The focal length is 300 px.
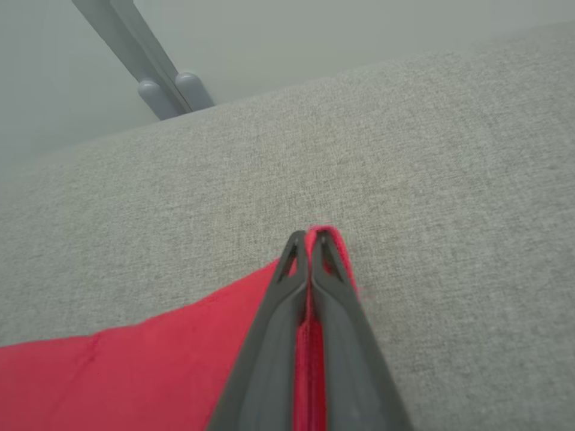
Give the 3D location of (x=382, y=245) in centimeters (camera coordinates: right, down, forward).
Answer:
(4.4, 1.4, 13.6)

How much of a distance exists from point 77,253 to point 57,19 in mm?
416

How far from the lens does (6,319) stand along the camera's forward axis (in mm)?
158

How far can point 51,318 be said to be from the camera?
152 mm

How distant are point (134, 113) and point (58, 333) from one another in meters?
0.497

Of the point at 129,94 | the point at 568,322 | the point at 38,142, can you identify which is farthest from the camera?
the point at 38,142

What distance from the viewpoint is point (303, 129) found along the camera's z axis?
18.4 centimetres

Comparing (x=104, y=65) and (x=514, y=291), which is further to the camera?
(x=104, y=65)

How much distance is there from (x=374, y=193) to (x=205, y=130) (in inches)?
4.89

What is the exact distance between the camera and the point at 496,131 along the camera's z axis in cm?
15.4

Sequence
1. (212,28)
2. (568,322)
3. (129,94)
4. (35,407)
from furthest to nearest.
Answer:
(129,94) → (212,28) → (35,407) → (568,322)

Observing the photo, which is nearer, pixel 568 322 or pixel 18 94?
pixel 568 322

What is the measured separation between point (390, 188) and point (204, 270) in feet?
0.336

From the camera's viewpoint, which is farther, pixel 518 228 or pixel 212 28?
pixel 212 28

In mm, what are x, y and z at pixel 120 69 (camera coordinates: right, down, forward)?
(-264, -232, 469)

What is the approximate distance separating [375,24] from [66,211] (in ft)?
1.489

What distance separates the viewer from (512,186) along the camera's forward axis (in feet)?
0.450

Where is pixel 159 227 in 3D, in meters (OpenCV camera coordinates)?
(-0.071, 0.007, 0.168)

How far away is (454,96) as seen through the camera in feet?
0.567

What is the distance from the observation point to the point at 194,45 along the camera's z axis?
0.439 m

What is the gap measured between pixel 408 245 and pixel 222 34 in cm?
43.1

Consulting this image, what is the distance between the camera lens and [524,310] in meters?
0.111

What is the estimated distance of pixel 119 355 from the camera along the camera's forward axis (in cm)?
12.8
